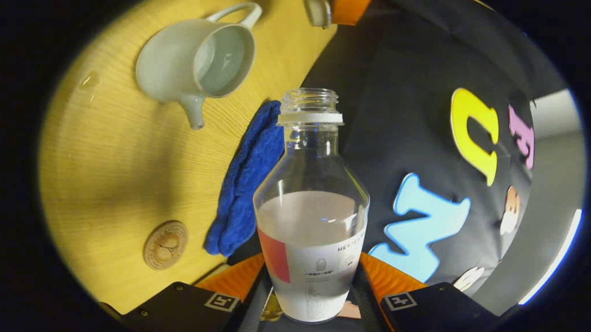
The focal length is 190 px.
Give me the range from the camera to the coaster at column 165, row 243.
Options: 0.38 m | 0.23 m | 0.15 m
0.15 m
For this image, is the camera closer to point column 431, row 277 or not, when compared with point column 322, row 211?
Options: Yes | No
No
the camera and point column 424, row 210 less than 0.19 m apart?
Options: No | Yes
No
farther from camera: point column 418, row 94 or the folded blue towel at column 247, row 187?
Options: point column 418, row 94 | the folded blue towel at column 247, row 187
point column 418, row 94
Depth to point column 204, row 247, please.
Options: 0.50 m | 0.24 m
0.24 m
